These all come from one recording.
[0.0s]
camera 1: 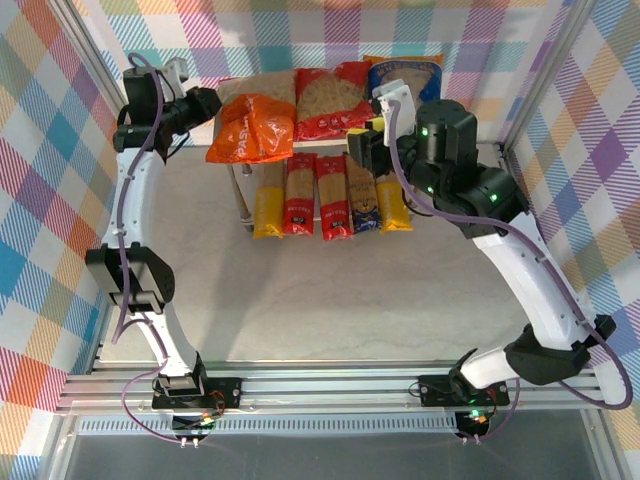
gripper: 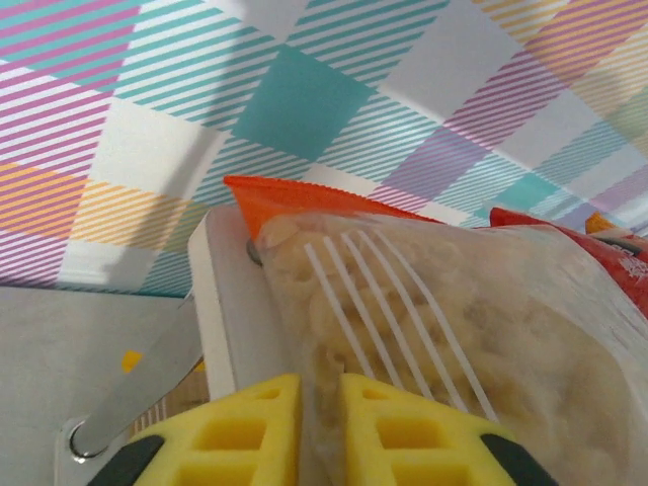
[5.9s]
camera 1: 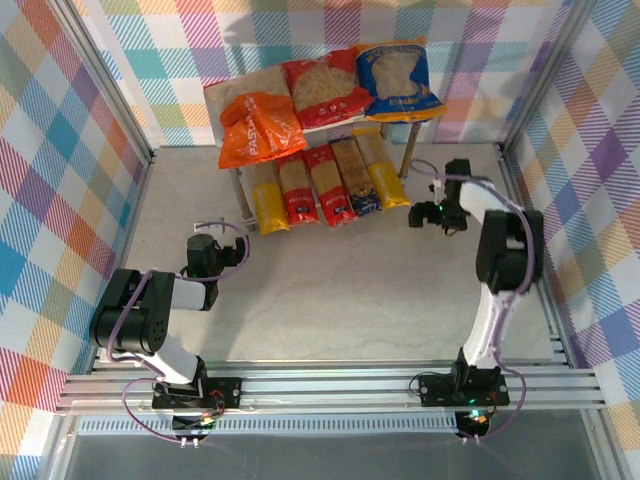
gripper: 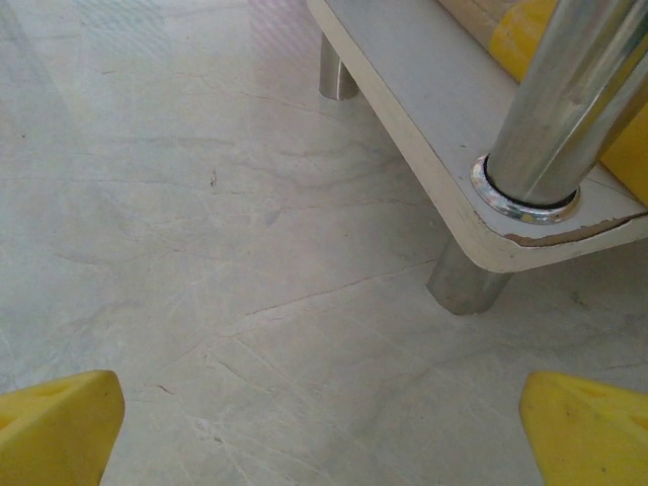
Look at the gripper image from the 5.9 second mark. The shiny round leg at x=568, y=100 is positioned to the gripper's right.
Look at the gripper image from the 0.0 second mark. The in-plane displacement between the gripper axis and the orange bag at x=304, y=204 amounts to 6 mm left and 19 mm up.
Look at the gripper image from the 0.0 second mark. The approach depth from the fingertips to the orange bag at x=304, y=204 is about 76 mm.
